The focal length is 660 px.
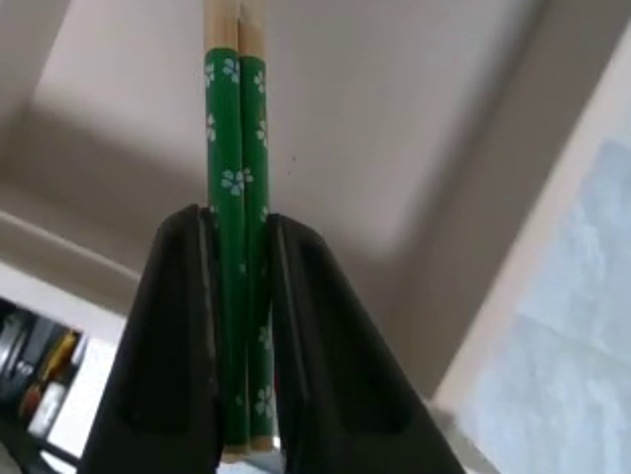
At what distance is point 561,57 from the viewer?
458mm

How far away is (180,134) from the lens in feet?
1.636

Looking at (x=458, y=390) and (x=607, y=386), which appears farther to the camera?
(x=607, y=386)

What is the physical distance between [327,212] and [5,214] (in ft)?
0.799

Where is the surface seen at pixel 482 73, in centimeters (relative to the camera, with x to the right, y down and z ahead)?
(11.9, -12.0, 52.0)

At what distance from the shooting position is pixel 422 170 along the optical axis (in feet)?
1.731

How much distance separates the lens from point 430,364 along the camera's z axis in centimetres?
42.7

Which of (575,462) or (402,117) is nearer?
(402,117)

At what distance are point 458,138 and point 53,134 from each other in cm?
30.8

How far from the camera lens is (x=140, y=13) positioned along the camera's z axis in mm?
485

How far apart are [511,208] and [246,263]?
12.72 inches

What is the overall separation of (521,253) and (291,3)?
0.817 feet

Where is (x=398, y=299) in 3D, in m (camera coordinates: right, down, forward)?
(0.060, 0.048, 0.526)

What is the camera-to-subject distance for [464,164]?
0.522 m

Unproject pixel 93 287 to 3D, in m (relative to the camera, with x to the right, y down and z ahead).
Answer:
(-0.120, 0.027, 0.344)

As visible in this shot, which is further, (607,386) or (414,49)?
(607,386)

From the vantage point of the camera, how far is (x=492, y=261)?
16.40 inches

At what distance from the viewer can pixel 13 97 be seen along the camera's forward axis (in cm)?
43.7

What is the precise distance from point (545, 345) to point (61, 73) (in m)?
0.777

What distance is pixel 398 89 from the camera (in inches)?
20.43

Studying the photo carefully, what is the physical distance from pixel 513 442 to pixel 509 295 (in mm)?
698
